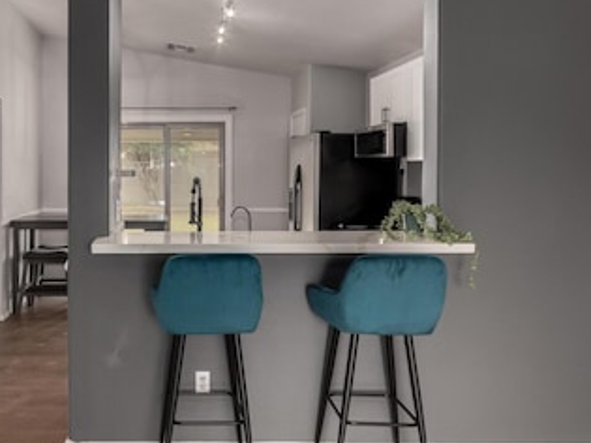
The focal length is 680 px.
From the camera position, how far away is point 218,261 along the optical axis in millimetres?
2752

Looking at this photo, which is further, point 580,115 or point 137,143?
point 137,143

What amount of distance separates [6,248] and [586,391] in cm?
458

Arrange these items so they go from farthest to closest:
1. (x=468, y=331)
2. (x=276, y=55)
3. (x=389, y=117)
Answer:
(x=276, y=55) > (x=389, y=117) > (x=468, y=331)

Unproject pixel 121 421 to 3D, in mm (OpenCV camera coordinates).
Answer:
(-809, 921, 3129)

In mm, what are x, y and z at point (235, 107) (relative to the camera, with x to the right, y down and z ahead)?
(-682, -1277, 7603)

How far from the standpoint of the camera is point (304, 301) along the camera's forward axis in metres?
3.25

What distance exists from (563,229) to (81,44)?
2380mm

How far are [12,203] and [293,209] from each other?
9.12ft

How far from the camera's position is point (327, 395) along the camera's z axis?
321cm

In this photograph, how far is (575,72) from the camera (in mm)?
3376

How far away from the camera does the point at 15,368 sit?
14.3 ft

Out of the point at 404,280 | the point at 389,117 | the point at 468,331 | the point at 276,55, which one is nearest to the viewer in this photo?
the point at 404,280

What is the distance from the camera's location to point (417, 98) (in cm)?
497

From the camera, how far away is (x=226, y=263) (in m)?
2.76

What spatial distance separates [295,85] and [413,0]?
125 inches

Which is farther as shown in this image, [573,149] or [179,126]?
[179,126]

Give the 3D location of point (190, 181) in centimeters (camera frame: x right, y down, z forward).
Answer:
(-120, -46, 766)

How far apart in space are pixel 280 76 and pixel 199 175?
4.76 ft

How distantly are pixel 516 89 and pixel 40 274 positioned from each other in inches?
187

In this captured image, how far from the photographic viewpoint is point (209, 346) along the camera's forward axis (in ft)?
10.5

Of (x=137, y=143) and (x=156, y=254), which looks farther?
(x=137, y=143)

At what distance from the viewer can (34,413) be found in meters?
3.58
